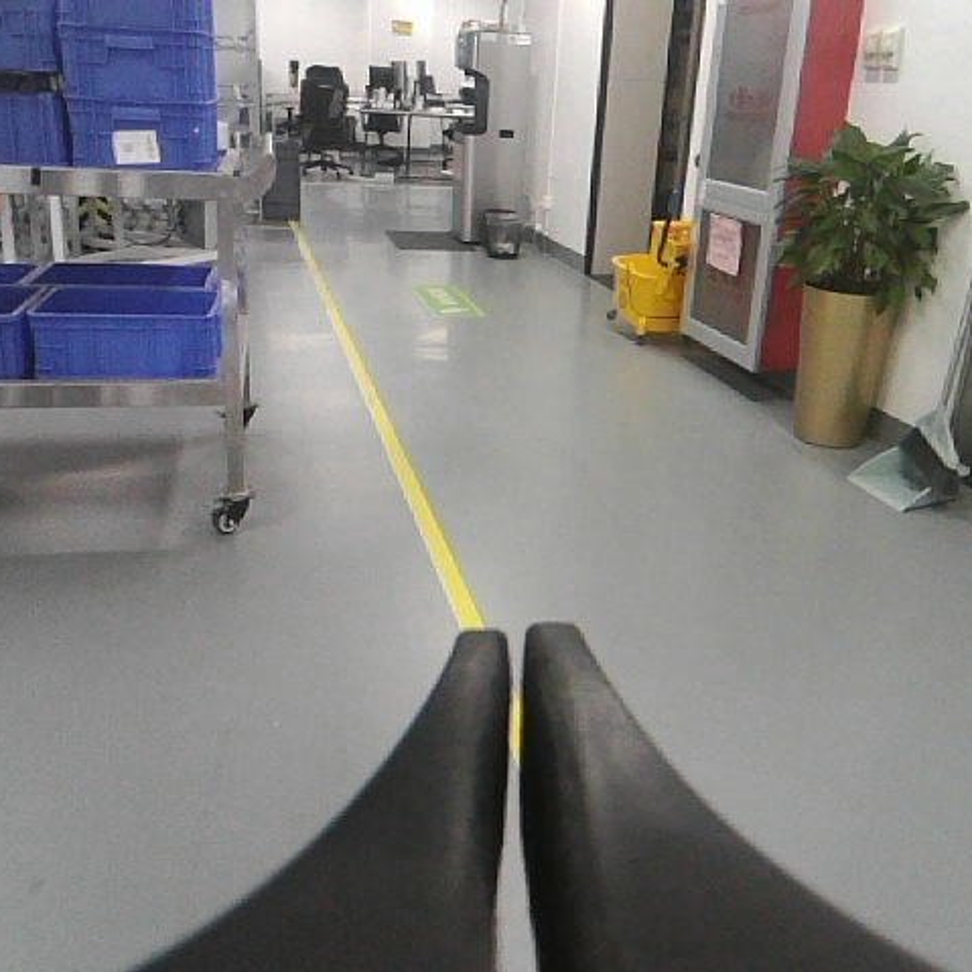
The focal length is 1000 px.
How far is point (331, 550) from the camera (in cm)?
241.5
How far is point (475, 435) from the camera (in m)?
3.24
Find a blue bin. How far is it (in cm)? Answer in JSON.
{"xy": [92, 333], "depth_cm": 232.0}
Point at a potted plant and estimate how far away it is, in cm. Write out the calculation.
Pixel: (869, 203)
Opposite edges: (795, 390), (899, 135)
Span in pixels = √((899 - 795)² + (390 - 135)²) = 275 px
Actual span ≈ 86.3 cm
Depth = focal length · actual span / span in pixels = 1000 · 86.3 / 275 = 313.8 cm
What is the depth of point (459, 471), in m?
2.94
